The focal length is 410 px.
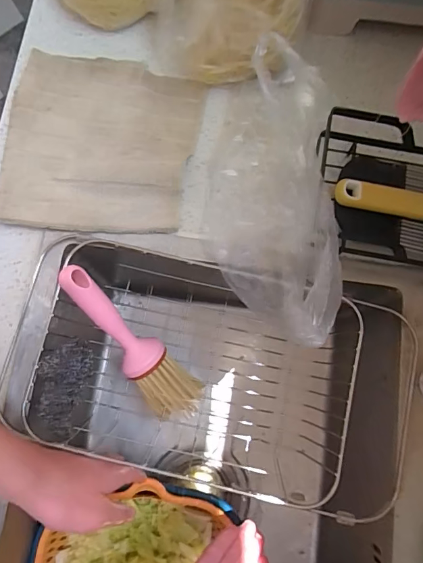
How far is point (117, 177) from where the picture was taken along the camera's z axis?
426mm

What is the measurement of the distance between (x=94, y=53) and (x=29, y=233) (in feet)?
0.752

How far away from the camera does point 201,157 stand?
446 mm

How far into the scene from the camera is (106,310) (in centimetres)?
41.4

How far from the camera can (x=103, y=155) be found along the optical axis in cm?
43.4

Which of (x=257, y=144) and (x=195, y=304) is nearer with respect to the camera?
(x=257, y=144)

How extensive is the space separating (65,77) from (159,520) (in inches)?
21.20

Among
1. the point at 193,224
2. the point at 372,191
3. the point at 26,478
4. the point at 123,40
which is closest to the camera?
the point at 26,478

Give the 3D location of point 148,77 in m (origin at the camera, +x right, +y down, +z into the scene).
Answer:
(-0.070, -0.230, 0.463)

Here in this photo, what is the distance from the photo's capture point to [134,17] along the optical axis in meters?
0.471

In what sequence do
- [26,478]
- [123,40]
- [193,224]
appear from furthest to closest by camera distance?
[123,40] > [193,224] > [26,478]

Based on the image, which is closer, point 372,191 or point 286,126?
point 372,191

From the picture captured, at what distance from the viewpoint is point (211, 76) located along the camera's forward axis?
45.2 cm

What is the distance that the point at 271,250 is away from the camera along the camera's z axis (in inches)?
15.78

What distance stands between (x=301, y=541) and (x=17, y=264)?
49.5 centimetres

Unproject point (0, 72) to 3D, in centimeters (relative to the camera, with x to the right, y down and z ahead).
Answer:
(-77.3, -76.5, 150.3)

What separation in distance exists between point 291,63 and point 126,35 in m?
0.201

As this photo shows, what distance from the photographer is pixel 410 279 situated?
16.79 inches

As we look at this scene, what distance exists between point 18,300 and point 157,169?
0.195 m

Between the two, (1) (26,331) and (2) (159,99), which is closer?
(1) (26,331)

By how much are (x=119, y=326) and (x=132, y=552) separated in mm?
289

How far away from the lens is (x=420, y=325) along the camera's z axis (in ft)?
1.346

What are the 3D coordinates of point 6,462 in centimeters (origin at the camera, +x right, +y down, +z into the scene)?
(-15.3, 13.5, 30.6)
